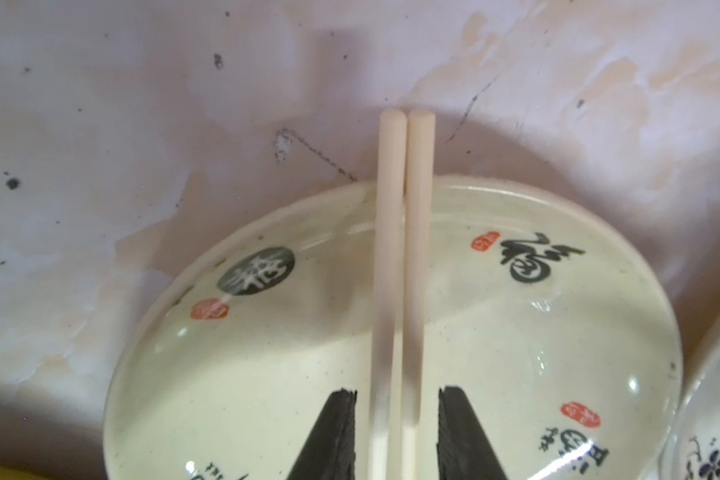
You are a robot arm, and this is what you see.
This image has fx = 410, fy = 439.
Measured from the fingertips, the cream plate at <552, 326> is 5.4 cm away.
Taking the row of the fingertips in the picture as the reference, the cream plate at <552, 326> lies above it.
